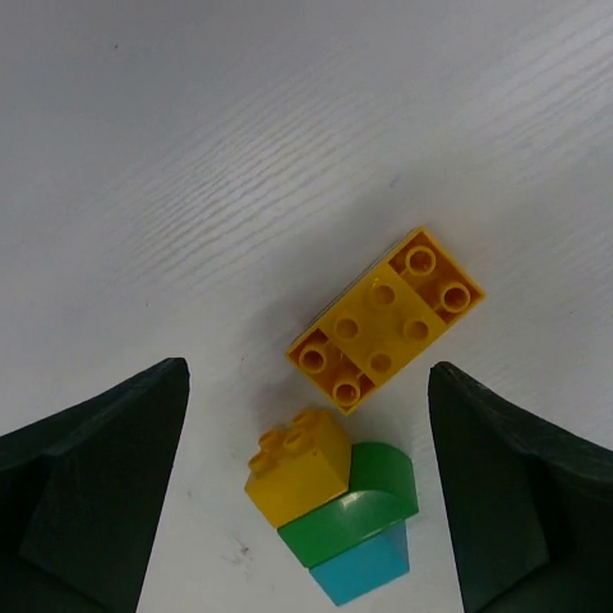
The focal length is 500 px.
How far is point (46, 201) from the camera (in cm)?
18.3
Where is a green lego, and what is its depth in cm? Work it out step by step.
Location: (377, 501)
Edge pixels: (279, 534), (412, 465)
Size in the image = sqrt((412 - 279)**2 + (534 - 465)**2) = 150 px
True size ~ 5.5 cm
Distance = focal length * true size / size in the image = 500 * 5.5 / 150 = 18.3 cm
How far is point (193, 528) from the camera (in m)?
0.21
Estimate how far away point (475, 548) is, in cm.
10.4
